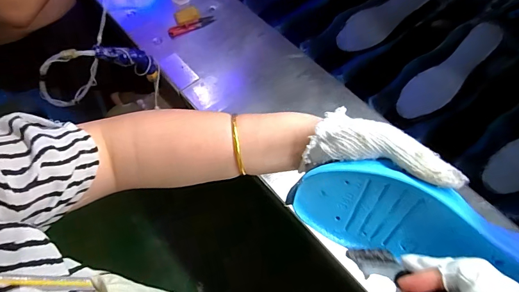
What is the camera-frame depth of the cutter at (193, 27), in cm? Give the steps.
Edges: (168, 34), (214, 17)
Actual size parallel to the image plane ≈ 10.3 cm
Size in pixels = sqrt((214 - 168)^2 + (34 - 17)^2) = 49 px
Focal length ≈ 360 px
Distance from the camera = focal length * actual size / size in pixels = 360 * 10.3 / 49 = 75.7 cm
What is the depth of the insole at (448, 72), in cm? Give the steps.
Edges: (399, 115), (502, 31)
Actual size parallel to the image plane ≈ 24.7 cm
Size in pixels = sqrt((502 - 399)^2 + (115 - 31)^2) = 133 px
Distance from the camera = focal length * actual size / size in pixels = 360 * 24.7 / 133 = 66.9 cm
